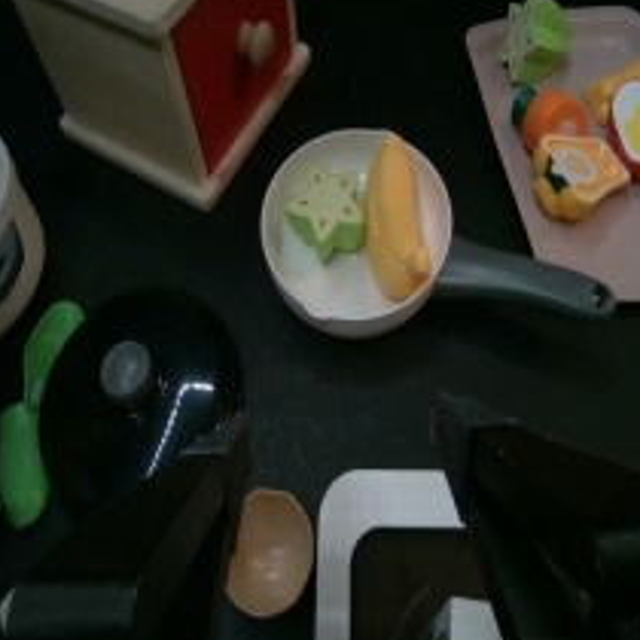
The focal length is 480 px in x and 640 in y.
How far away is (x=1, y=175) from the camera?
0.320 metres

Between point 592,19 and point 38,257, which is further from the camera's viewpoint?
point 592,19

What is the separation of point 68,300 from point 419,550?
10.05 inches

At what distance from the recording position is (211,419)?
0.262 m

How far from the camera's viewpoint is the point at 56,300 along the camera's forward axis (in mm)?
322

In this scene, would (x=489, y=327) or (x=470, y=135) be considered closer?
(x=489, y=327)

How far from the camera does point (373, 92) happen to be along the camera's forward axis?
0.395 metres

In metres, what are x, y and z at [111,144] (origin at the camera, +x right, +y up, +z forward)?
(-0.158, 0.100, 0.370)

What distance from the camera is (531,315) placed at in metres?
0.294

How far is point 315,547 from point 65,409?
0.490 ft

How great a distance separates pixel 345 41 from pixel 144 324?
26.5 centimetres

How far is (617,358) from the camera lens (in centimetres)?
27.7

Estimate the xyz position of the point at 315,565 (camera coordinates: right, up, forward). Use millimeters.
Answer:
(-2, -90, 229)

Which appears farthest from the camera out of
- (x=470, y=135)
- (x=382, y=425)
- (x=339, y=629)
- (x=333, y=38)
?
(x=333, y=38)

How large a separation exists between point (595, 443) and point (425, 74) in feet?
0.849

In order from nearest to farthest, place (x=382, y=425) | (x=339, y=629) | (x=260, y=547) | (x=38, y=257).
(x=339, y=629)
(x=260, y=547)
(x=382, y=425)
(x=38, y=257)

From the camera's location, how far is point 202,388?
26.8 cm

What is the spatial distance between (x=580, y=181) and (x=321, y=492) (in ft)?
0.728

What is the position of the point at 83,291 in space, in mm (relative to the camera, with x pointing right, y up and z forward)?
(-158, 14, 324)

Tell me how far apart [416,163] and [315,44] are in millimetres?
167

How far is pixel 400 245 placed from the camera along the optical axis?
28.0 cm

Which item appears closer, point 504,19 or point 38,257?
point 38,257

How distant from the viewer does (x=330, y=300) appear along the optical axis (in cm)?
30.1
